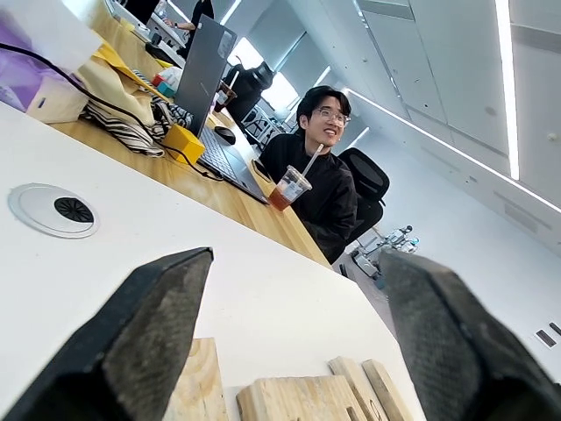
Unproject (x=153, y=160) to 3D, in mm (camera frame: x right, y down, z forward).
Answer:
(-225, -118, 443)

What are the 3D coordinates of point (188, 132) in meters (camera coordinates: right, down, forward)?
(-0.197, -0.194, 0.519)

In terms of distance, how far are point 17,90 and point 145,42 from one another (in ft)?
3.46

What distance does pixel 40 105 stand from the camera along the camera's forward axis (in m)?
0.29

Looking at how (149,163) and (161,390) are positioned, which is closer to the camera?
(161,390)

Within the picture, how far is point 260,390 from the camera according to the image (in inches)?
7.94

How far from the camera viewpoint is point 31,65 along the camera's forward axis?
0.859 ft

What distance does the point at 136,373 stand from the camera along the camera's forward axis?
56mm

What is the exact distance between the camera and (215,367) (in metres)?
0.19

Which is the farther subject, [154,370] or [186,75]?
[186,75]

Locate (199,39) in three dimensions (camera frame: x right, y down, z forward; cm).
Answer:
(-19.5, -41.5, 57.8)

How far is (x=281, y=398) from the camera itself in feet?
0.69

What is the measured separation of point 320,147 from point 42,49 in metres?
0.86

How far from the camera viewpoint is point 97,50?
32.6 centimetres

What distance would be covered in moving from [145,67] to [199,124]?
1.628ft

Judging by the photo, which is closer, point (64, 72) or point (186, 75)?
point (64, 72)

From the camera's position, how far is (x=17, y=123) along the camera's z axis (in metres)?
0.25

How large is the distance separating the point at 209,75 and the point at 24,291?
1.706 feet

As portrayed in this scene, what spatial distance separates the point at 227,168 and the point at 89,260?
501mm

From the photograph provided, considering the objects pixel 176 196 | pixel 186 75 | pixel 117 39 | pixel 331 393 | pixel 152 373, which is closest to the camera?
pixel 152 373

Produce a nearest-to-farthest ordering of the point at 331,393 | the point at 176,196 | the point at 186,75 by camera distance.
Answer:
the point at 331,393, the point at 176,196, the point at 186,75

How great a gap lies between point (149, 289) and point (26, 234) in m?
0.20

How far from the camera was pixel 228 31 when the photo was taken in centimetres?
51.0
